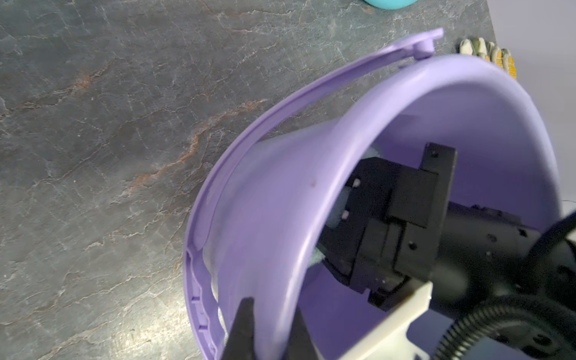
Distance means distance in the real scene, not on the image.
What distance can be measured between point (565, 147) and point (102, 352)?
75.6cm

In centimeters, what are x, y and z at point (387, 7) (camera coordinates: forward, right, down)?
(38.2, 14.2, -23.7)

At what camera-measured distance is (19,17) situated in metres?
0.197

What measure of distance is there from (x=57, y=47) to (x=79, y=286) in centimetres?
20.6

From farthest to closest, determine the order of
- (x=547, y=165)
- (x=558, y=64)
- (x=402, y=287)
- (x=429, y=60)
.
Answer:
(x=558, y=64), (x=547, y=165), (x=402, y=287), (x=429, y=60)

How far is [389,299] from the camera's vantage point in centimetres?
12.8

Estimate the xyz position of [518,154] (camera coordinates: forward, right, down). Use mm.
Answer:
(147, 118, -13)

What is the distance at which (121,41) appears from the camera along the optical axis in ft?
0.769

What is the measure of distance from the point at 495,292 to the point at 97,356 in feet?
0.977

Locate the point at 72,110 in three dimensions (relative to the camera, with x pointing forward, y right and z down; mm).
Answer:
(215, -200, -60)

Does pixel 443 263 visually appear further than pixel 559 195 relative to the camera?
No

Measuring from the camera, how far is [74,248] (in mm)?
215

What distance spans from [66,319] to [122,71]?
0.219 m

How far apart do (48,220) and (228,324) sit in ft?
0.680

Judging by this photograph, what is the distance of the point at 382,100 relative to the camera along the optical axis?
2.90 inches

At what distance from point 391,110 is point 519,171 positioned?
0.418ft

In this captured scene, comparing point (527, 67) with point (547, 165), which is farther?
point (527, 67)

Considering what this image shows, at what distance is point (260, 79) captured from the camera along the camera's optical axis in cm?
30.2

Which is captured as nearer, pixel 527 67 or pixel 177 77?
pixel 177 77

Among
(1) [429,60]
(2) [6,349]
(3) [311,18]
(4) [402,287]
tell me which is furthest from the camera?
(3) [311,18]

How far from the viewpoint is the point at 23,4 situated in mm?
199

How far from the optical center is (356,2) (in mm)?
374

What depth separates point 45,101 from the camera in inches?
8.09
